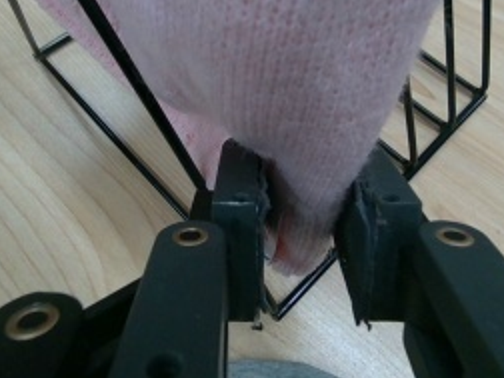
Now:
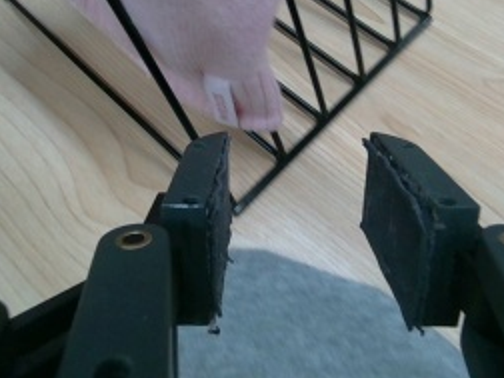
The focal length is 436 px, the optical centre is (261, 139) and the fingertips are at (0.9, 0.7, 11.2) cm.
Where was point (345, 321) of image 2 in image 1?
out of view
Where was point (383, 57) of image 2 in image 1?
[434, 138]
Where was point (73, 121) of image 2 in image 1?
[104, 201]
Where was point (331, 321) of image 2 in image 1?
out of view
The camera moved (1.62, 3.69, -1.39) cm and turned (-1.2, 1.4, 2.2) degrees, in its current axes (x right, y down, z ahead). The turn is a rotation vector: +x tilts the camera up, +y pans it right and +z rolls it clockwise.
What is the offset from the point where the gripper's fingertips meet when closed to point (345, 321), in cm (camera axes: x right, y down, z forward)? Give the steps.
Match in image 1: out of view, so can't triangulate
Estimated depth ≈ 17.1 cm
Right of the camera = (x - centre x) × depth / focal length = (345 - 261) × 17.1 / 436 = 3.3 cm
Down from the camera = (y - centre y) × depth / focal length = (321 - 139) × 17.1 / 436 = 7.1 cm
Offset = (right, down, depth) - fingertips = (3.3, 7.1, 17.1) - (0.9, 0.7, 11.2) = (2.4, 6.4, 5.9) cm
Would the fingertips close on that exact spot? no
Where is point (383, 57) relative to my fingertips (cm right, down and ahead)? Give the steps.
Match in image 1: (434, 138)
Lens distortion: small
Corrected for the turn = (434, 138) rotated by (1.2, -1.4, -2.2) degrees = (422, 123)
Parallax in y = 123 - 57 = 66 px
Pixels from centre = 123 - 139 = -16 px
Depth = (focal length × move down - pixels from centre × move ahead) / parallax = (436 × 3.69 - (-16) × (-1.39)) / 66 = (1608.84 - 22.24) / 66 = 1586.6 / 66 = 24.0 cm
Right of the camera = (x - centre x) × depth / focal length = (383 - 261) × 24.0 / 436 = 6.7 cm
Down from the camera = (y - centre y) × depth / focal length = (57 - 139) × 24.0 / 436 = -4.5 cm
Offset = (right, down, depth) - fingertips = (6.7, -4.5, 24.0) - (0.9, 0.7, 11.2) = (5.8, -5.2, 12.8) cm
Would the fingertips close on that exact spot? no
